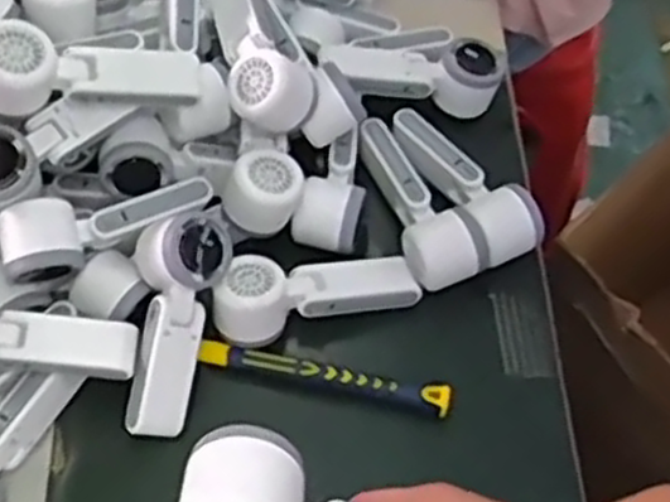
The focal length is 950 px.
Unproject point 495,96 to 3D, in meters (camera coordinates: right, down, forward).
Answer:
(0.146, -0.141, 0.864)

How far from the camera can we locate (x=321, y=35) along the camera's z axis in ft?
2.864

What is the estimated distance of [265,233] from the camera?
767 mm

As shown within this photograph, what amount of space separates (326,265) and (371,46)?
22.8 cm

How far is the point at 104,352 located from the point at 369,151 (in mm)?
290

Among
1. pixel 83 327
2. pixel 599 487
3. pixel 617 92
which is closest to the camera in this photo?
pixel 83 327

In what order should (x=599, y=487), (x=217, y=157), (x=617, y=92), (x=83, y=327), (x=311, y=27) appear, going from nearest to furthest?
(x=83, y=327)
(x=217, y=157)
(x=311, y=27)
(x=599, y=487)
(x=617, y=92)

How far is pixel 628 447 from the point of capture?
1.001 meters

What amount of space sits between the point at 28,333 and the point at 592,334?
1.959 feet

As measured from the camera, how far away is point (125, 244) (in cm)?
74.2

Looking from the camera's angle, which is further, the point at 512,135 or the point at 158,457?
the point at 512,135

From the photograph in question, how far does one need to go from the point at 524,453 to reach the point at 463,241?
0.174 m

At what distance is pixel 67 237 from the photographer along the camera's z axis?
0.717 m

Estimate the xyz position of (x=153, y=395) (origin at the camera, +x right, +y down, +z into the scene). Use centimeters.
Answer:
(-13.6, 10.8, 70.9)

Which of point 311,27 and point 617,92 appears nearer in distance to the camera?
point 311,27

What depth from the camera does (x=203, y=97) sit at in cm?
75.4

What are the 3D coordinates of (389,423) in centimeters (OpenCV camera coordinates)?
(4.2, 13.4, 73.5)

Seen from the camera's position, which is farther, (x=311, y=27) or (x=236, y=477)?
(x=311, y=27)

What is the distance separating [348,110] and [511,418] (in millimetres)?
283

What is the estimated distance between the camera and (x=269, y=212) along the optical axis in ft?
2.457

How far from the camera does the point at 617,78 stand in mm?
1845

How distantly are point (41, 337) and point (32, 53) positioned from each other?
20.7 centimetres

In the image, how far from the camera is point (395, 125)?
84.0 cm
